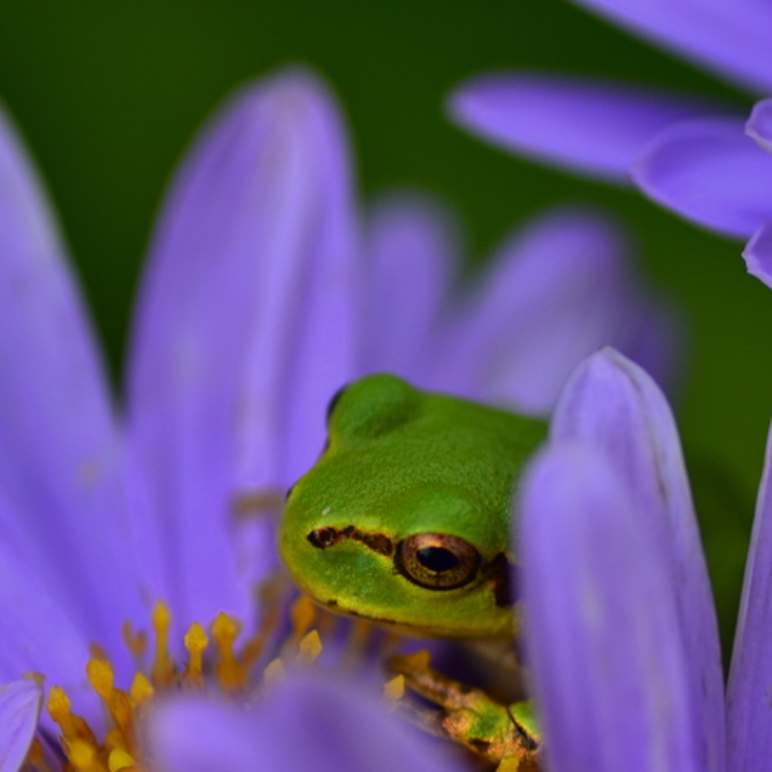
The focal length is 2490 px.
Query: Where along the depth axis is the narrow purple petal at (11, 337), counting from the camera (mm)?
Result: 90
Query: For the log: distance between the narrow purple petal at (11, 337) and the green tree frog at (417, 534) (mm)?
Result: 20
